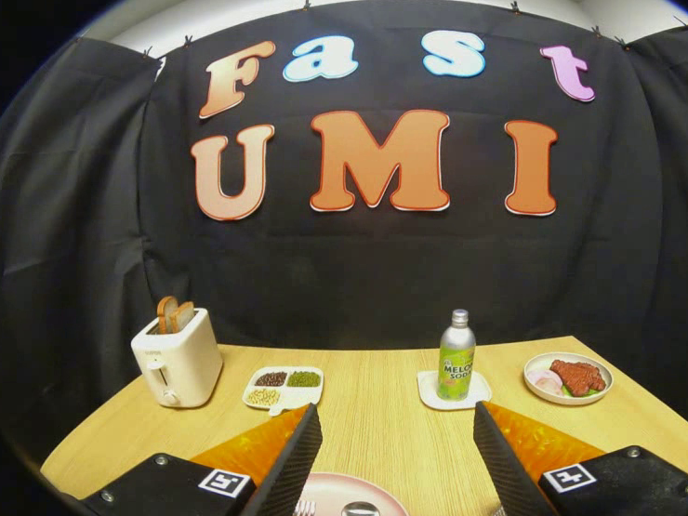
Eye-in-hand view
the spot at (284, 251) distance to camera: 82.0 centimeters
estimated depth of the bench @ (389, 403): 49.5 centimeters
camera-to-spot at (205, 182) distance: 82.3 centimeters
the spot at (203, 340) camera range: 56.3 centimeters
